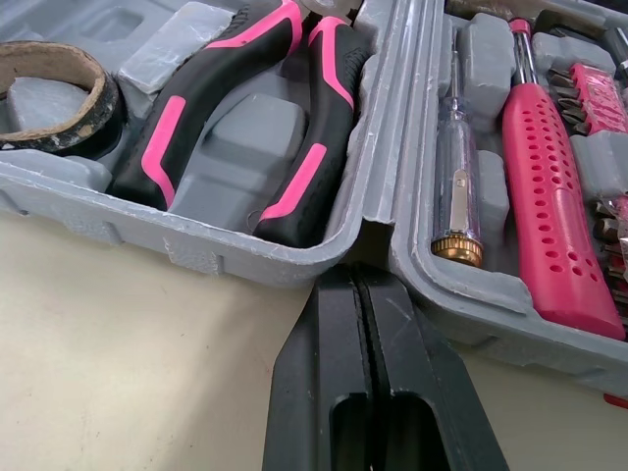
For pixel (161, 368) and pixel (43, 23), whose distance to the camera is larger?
It's pixel (43, 23).

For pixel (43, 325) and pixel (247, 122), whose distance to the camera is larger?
It's pixel (247, 122).

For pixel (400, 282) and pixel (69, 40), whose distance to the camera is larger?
It's pixel (69, 40).

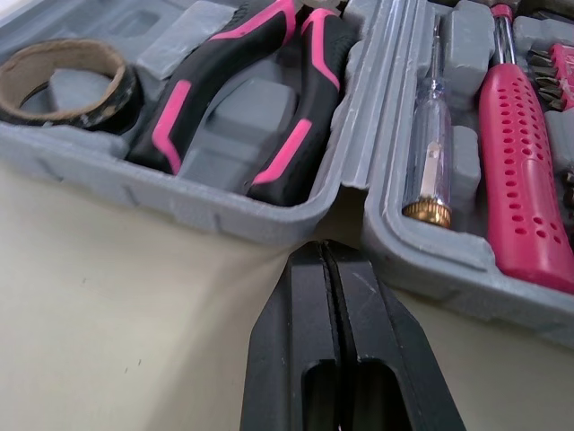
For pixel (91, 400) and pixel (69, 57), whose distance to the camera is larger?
It's pixel (69, 57).

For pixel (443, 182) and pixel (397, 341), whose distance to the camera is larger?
It's pixel (443, 182).

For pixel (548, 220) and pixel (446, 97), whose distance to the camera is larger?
It's pixel (446, 97).

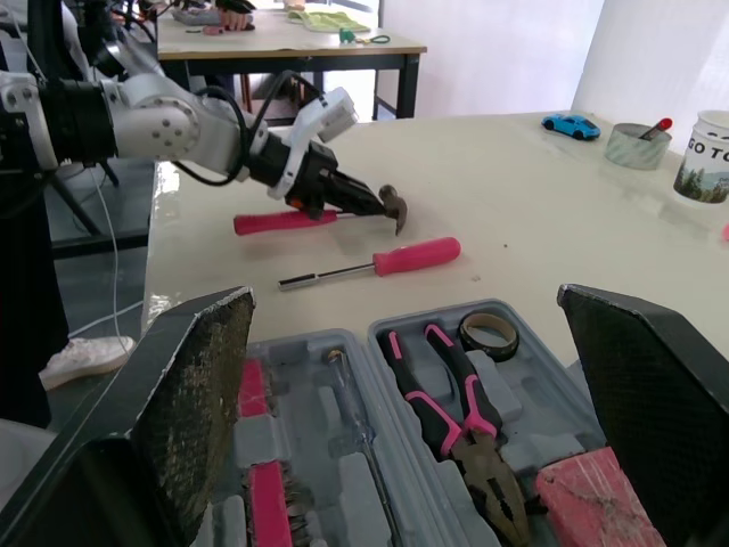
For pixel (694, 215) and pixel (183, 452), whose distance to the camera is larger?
It's pixel (694, 215).

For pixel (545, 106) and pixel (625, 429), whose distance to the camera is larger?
It's pixel (545, 106).

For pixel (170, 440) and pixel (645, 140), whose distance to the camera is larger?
It's pixel (645, 140).

